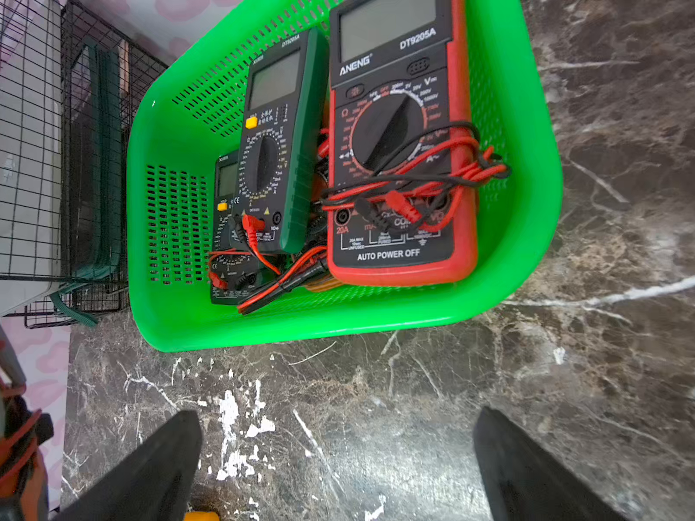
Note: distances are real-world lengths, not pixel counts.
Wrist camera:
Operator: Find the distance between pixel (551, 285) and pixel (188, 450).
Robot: 240 millimeters
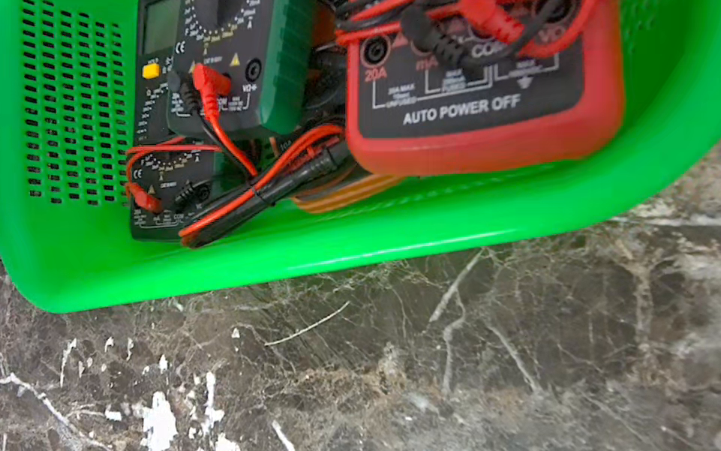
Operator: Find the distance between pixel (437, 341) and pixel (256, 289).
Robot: 121 millimeters
